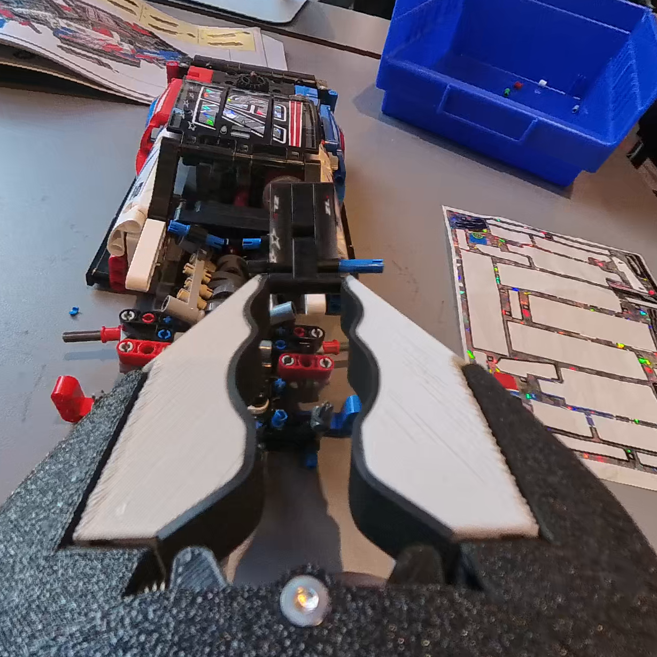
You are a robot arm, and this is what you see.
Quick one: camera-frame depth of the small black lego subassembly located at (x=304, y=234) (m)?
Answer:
0.154 meters
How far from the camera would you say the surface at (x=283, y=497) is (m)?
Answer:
0.171 meters
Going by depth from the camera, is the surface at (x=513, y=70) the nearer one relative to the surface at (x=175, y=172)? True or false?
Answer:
false
